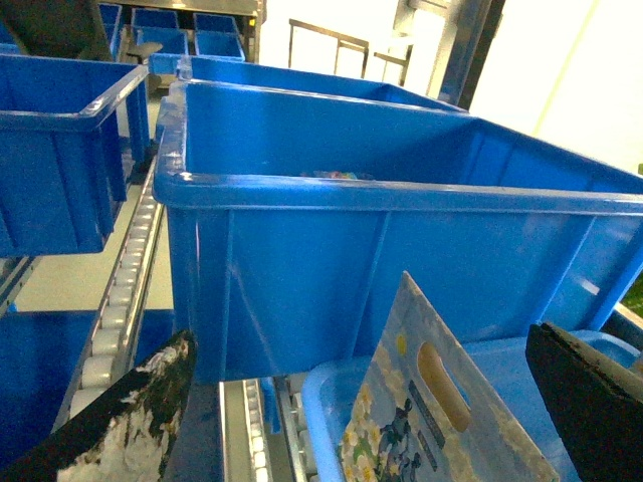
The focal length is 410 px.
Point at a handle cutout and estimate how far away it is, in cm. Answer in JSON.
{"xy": [432, 369], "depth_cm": 18.8}
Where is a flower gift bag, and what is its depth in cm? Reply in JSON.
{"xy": [429, 421], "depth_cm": 18.9}
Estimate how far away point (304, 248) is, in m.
0.26
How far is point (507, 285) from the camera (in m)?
0.35
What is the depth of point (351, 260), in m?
0.28
